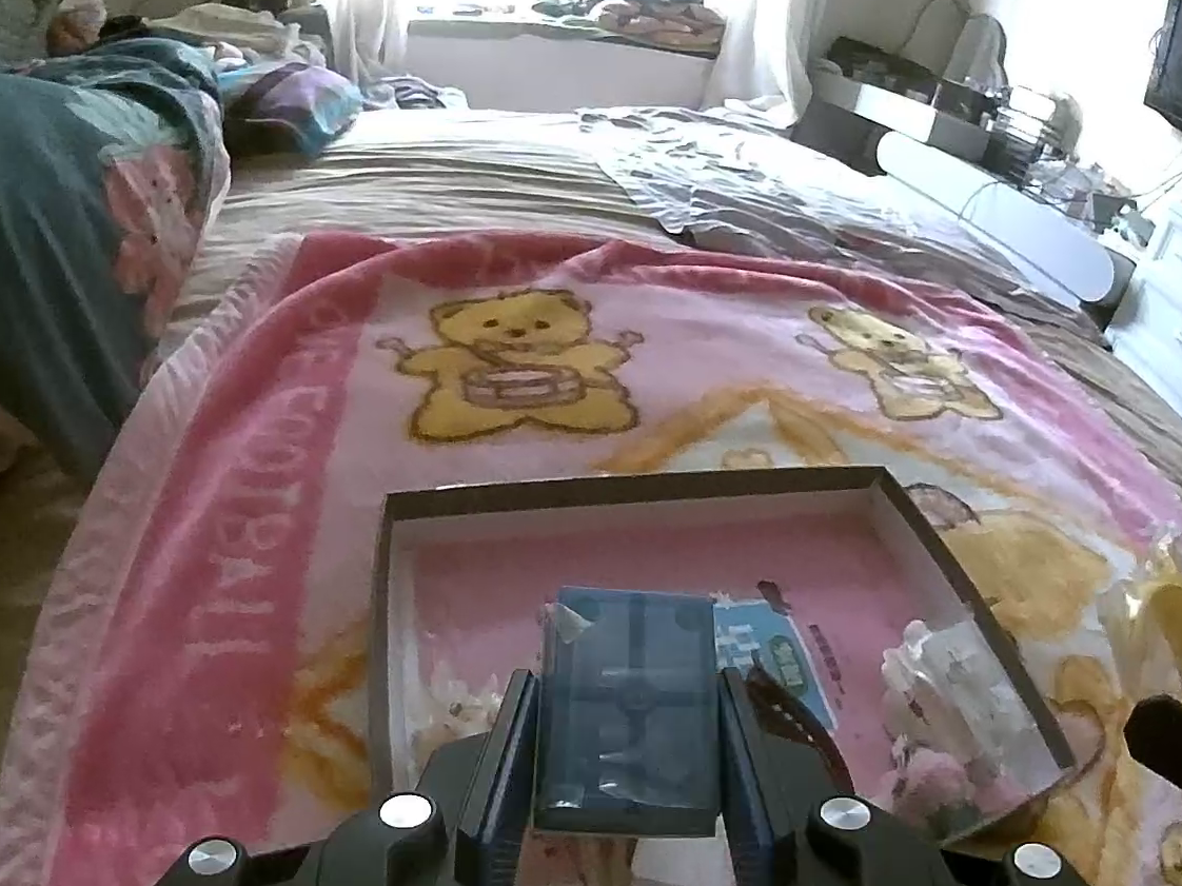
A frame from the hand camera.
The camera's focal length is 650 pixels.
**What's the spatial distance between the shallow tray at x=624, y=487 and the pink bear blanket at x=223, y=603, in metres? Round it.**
0.22 m

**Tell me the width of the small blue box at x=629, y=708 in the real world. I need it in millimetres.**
29 mm

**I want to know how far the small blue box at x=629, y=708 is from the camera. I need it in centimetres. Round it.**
10 cm

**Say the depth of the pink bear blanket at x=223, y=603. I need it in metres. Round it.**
0.29 m

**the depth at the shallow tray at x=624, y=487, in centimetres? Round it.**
35 cm

